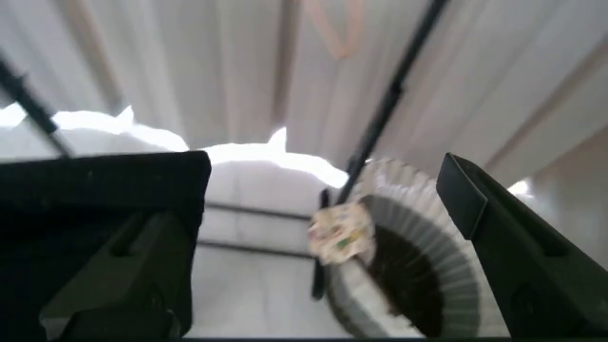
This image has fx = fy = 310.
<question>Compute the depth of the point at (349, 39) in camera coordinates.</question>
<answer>That's 0.885 metres.</answer>
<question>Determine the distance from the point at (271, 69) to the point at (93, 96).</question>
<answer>Best guess: 0.711 metres.</answer>
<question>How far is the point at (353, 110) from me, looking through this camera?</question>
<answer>Estimated at 1.101 metres.</answer>
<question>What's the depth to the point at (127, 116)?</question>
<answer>1.256 metres or so.</answer>
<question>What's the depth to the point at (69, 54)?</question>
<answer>1.012 metres or so.</answer>
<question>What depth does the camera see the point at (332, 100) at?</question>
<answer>The camera is 1.084 metres from the point at (332, 100).</answer>
